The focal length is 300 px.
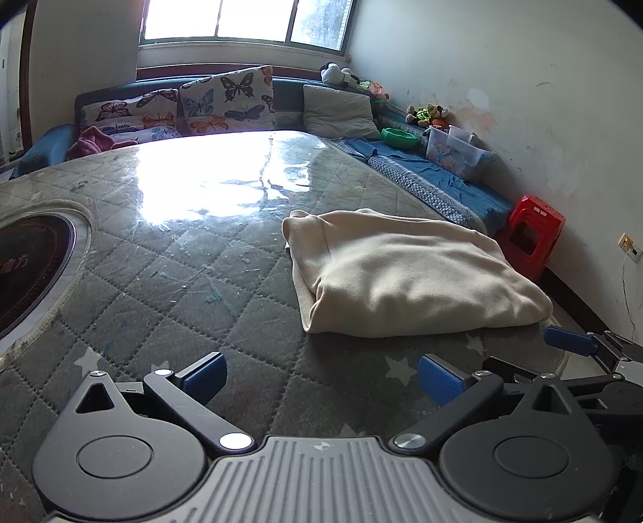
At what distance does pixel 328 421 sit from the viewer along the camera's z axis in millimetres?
170

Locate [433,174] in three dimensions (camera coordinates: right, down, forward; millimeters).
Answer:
(662, -651, 1635)

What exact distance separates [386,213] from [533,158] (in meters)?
1.781

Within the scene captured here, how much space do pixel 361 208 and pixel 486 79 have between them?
2.046m

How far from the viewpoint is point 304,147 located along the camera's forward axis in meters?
0.566

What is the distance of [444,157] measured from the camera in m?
1.774

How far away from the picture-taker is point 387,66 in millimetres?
2159

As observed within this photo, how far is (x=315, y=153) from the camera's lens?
54.6 centimetres

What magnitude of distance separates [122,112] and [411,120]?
201.6 centimetres

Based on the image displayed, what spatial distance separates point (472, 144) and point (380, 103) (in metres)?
0.924

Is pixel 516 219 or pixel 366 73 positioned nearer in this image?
pixel 516 219

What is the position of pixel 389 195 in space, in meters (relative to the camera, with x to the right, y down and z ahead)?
(0.103, -0.137, 0.450)

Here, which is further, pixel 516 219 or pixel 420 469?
pixel 516 219

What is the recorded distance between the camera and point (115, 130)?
1184 mm

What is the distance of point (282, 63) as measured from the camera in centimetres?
221.4

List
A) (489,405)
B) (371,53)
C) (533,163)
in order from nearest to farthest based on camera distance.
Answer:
(489,405) < (533,163) < (371,53)

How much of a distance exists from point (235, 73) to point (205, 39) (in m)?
0.978

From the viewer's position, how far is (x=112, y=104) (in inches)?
45.06

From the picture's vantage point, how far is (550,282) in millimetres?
1563

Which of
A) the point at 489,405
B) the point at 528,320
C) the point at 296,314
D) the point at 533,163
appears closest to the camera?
the point at 489,405

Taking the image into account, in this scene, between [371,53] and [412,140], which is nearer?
[412,140]

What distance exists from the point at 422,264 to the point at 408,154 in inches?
73.05

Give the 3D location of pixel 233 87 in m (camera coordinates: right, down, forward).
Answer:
(-0.561, -1.208, 1.496)
